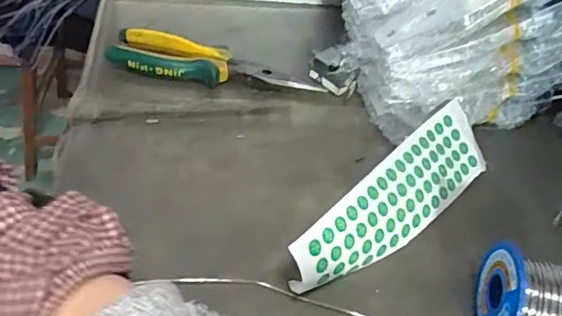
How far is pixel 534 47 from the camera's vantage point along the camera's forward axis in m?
0.414

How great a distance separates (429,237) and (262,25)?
0.297 metres

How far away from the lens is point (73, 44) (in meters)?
1.080

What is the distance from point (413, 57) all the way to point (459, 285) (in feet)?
0.587

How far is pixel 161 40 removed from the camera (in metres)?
0.481

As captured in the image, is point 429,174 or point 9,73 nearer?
point 429,174

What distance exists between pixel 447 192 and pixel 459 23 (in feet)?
0.423

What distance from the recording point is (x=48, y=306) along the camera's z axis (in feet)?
0.652

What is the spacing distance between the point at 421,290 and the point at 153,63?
29.3cm

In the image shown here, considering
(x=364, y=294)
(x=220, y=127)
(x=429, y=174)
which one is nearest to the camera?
(x=364, y=294)

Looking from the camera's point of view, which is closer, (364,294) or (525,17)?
(364,294)

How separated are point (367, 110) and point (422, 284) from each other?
0.172 meters

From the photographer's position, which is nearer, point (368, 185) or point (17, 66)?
point (368, 185)

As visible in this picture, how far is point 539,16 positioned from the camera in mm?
396

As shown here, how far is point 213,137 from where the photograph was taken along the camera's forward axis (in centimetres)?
41.9

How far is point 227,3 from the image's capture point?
57.0 cm

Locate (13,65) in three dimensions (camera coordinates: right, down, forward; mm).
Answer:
(-867, -300, 1648)

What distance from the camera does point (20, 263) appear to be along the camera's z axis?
0.205 meters

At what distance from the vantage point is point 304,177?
1.314 ft

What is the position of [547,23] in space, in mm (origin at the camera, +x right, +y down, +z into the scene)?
(211, -106, 401)

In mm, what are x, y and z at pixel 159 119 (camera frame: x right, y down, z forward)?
(-101, -32, 423)

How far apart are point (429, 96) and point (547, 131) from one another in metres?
0.146

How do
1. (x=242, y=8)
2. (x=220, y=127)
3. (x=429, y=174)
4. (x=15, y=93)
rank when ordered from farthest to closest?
(x=15, y=93), (x=242, y=8), (x=220, y=127), (x=429, y=174)
